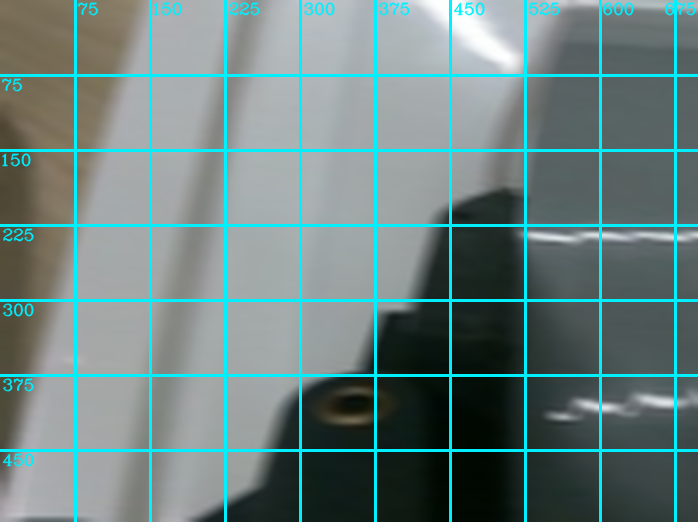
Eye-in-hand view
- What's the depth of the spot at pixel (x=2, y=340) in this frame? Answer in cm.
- 27.9cm.
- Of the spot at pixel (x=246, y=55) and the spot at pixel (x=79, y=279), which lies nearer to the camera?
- The spot at pixel (x=79, y=279).
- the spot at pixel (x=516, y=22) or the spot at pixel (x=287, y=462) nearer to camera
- The spot at pixel (x=287, y=462).
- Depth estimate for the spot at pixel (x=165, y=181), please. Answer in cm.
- 13.0cm.
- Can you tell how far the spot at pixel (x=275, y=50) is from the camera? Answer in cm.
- 15.3cm.
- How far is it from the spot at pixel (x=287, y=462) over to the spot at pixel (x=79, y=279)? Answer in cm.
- 6.4cm.
